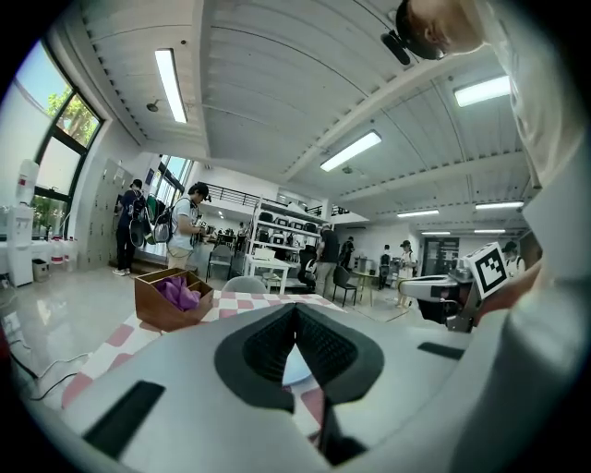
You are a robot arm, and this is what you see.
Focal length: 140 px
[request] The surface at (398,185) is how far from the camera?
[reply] 2.63m
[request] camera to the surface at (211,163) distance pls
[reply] 2.89m
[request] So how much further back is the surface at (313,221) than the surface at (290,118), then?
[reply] 2.06m
